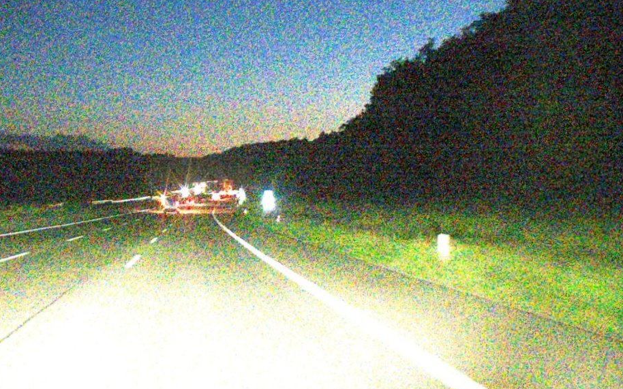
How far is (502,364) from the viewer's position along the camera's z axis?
11690mm

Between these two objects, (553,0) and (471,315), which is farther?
(553,0)

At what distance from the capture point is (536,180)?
33.4m

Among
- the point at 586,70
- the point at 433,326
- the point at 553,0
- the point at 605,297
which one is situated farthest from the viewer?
the point at 553,0

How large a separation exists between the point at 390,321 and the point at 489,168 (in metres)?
31.3

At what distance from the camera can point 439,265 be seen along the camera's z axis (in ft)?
85.8

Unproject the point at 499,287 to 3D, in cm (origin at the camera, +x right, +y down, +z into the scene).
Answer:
(340, 161, 2050)

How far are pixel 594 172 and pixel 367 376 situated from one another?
2259cm

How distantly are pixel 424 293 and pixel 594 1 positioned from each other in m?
58.2

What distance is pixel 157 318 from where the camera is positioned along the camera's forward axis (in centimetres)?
1558

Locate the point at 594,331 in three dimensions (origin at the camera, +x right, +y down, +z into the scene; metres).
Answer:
(3.81, 1.77, 15.38)

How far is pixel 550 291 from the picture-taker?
62.1 ft

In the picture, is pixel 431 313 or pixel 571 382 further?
pixel 431 313

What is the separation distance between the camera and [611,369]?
11578mm

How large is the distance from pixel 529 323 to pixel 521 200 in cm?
1770

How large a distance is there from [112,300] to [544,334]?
7.23 metres

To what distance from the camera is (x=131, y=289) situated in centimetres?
2088

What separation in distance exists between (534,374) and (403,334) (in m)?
3.31

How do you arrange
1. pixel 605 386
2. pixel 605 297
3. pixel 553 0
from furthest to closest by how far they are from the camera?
1. pixel 553 0
2. pixel 605 297
3. pixel 605 386

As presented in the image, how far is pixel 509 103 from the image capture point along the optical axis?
77519 millimetres

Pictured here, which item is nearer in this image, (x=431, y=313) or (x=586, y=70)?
(x=431, y=313)

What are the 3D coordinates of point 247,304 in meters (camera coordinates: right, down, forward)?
(-1.05, 1.73, 18.18)

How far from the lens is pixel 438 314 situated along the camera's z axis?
17.3 metres
